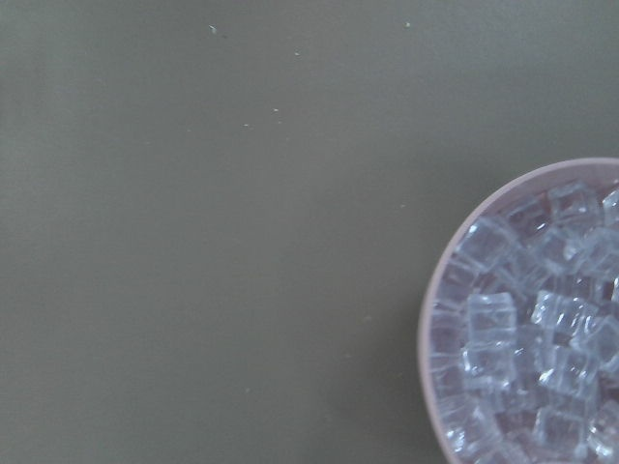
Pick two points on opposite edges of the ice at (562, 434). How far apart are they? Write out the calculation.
Actual size ≈ 3.0 cm
Opposite edges: (534, 424), (585, 442)
Size in the image = √((585 - 534)² + (442 - 424)²) = 54 px
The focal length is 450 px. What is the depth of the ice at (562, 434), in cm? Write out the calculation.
Distance = focal length × actual size / size in the image = 450 × 3.0 / 54 = 25.0 cm
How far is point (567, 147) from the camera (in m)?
0.34
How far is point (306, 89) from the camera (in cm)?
34.5
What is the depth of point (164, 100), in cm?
34.0
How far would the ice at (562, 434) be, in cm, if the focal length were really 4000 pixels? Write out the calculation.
Distance = focal length × actual size / size in the image = 4000 × 3.0 / 54 = 222.2 cm
